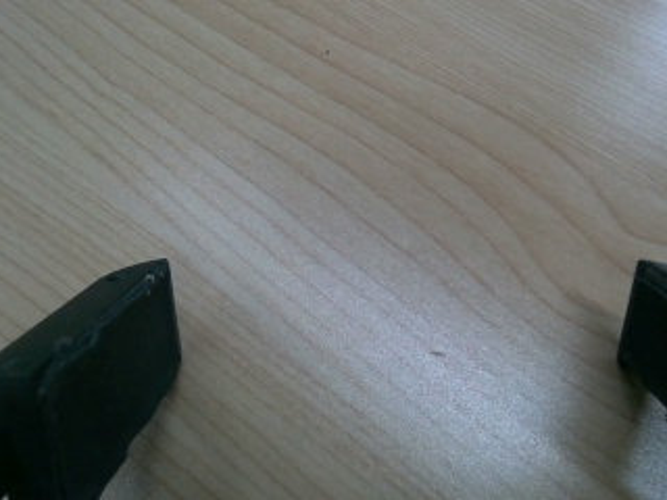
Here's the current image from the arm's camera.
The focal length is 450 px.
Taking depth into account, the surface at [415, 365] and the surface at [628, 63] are 11.3 cm apart.
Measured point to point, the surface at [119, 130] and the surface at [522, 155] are 11.1 cm apart.
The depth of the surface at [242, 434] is 9.2 cm.
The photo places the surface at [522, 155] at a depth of 11.8 cm.
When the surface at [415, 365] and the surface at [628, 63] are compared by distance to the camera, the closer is the surface at [415, 365].
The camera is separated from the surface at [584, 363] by 9.3 cm.
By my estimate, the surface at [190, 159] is 12.3 cm from the camera.
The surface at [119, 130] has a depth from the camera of 12.9 cm.
